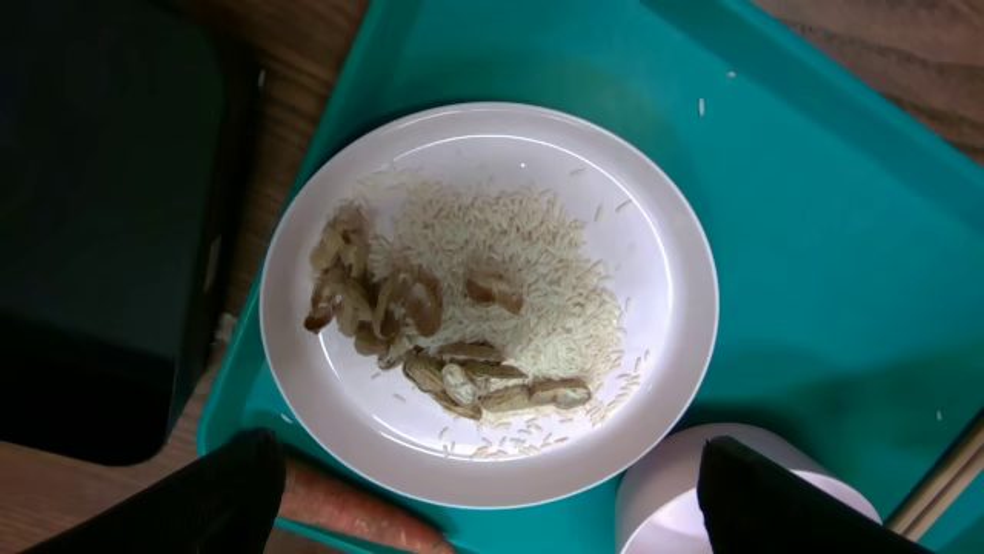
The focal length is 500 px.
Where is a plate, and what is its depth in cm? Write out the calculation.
Location: (497, 146)
Edges: (260, 305), (717, 305)
Span in pixels = 717 − 260 = 457 px
True span ≈ 18.2 cm
Depth = focal length × true span / span in pixels = 500 × 18.2 / 457 = 19.9 cm
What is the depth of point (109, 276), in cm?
21.6
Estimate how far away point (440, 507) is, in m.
0.267
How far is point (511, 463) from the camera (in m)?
0.248
